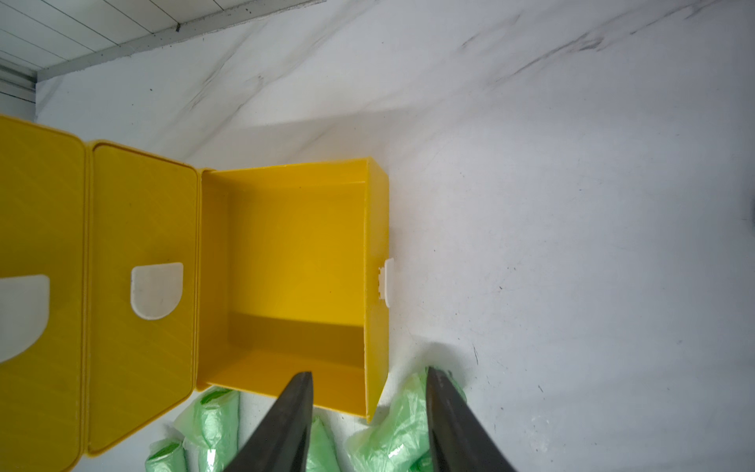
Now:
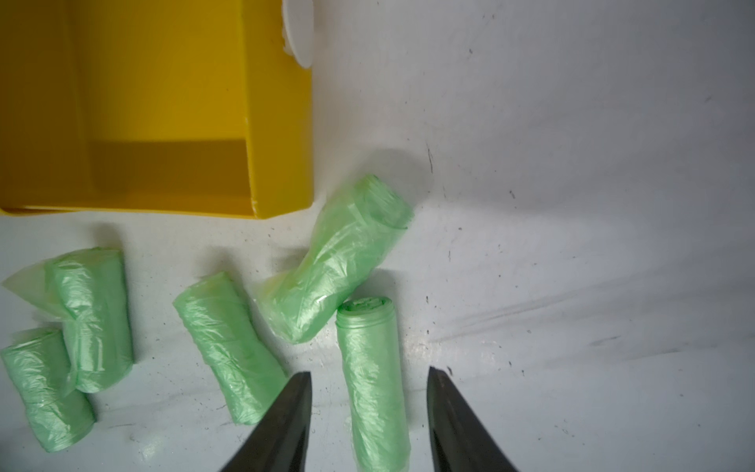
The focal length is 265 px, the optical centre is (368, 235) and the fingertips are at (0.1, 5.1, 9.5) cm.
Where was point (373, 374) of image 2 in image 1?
out of view
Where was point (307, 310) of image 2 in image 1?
[388, 470]
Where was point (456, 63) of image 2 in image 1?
[491, 294]
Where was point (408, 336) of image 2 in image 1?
out of view
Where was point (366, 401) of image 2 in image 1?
out of view
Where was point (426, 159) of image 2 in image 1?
[472, 354]
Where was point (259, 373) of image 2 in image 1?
out of view
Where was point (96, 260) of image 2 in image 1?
[227, 400]
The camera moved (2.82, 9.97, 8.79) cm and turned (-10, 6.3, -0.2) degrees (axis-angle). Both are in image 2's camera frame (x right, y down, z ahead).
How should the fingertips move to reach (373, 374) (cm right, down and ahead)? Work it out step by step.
In image 1: out of view, so can't triangulate
Depth by eye ≈ 16.1 cm
Right of the camera ≈ 0.3 cm
Down from the camera ≈ 7.9 cm
From the fingertips = (right, down, depth) − fingertips = (0.3, 7.9, 16.1) − (0.1, 5.1, 9.5) = (0.2, 2.8, 6.6) cm
Would the fingertips close on that exact spot? no
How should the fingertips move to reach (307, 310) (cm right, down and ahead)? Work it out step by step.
In image 1: (388, 470)
Lens distortion: small, but non-square pixels can throw off triangulation
Depth by eye ≈ 16.3 cm
Right of the camera ≈ -3.8 cm
Down from the camera ≈ 4.3 cm
From the fingertips = (right, down, depth) − fingertips = (-3.8, 4.3, 16.3) − (0.1, 5.1, 9.5) = (-3.9, -0.8, 6.8) cm
Would the fingertips close on that exact spot? no
